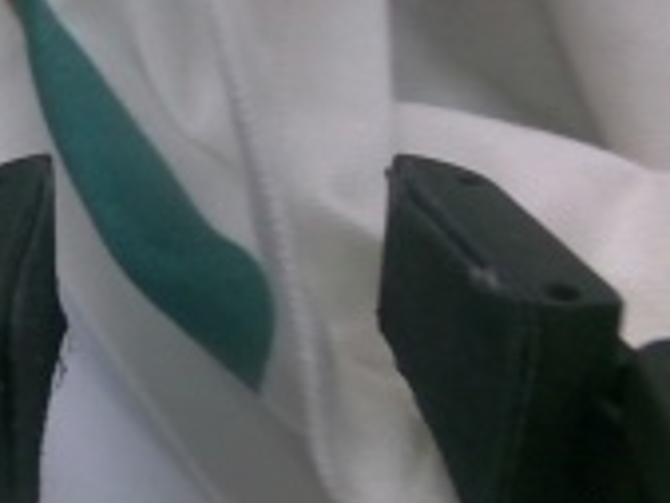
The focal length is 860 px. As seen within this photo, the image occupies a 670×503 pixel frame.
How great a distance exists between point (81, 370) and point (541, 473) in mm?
90

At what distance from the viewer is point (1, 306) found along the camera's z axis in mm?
69

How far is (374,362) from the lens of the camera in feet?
0.366

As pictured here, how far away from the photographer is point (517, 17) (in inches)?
7.44

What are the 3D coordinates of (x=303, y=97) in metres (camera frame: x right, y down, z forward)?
(-0.004, -0.017, 0.097)

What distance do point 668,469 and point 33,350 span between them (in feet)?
0.175

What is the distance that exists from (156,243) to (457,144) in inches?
2.62

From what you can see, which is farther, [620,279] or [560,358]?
[620,279]

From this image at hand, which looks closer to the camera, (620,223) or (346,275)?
(346,275)

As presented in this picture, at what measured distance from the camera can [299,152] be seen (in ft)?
0.323

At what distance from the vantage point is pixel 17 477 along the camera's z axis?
0.245ft

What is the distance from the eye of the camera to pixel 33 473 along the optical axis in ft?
0.261

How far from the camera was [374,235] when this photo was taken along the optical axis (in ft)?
0.364

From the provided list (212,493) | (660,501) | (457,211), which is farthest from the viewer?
(212,493)

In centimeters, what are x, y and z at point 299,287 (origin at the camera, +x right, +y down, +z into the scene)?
(-0.4, 0.4, 9.9)

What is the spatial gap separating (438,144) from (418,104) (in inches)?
0.46

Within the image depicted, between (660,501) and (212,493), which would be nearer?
(660,501)

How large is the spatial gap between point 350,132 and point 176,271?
38mm

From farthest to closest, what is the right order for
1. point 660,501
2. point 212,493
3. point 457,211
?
point 212,493
point 457,211
point 660,501

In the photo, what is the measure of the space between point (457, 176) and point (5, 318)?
0.172 feet

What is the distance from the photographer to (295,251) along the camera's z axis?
0.336 feet

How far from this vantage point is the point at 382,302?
106 millimetres

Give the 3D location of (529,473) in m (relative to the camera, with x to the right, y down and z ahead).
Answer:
(0.016, 0.019, 0.083)
